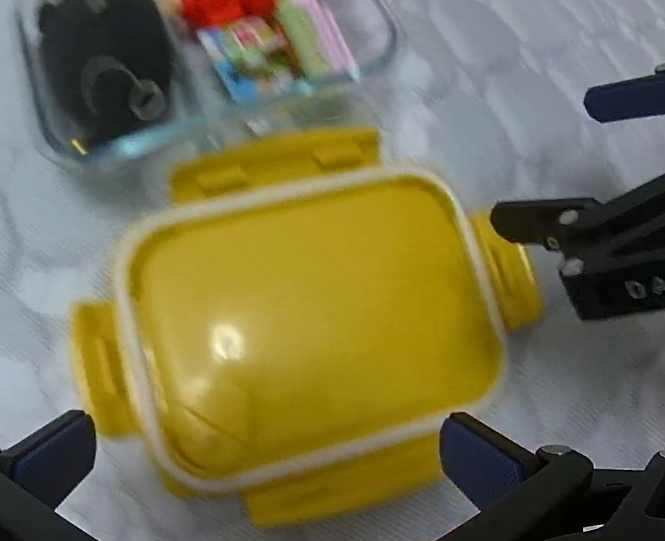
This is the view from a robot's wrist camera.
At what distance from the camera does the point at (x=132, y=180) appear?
about 27.8 cm

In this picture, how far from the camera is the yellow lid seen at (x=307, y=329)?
about 27.1 cm

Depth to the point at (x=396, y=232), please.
about 29.7 cm

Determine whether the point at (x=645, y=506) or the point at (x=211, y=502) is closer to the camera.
the point at (x=645, y=506)

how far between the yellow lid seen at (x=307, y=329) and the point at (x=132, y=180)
about 12.4 cm

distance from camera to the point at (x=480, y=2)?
about 37.4 cm

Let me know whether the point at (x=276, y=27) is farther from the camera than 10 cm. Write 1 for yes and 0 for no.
1

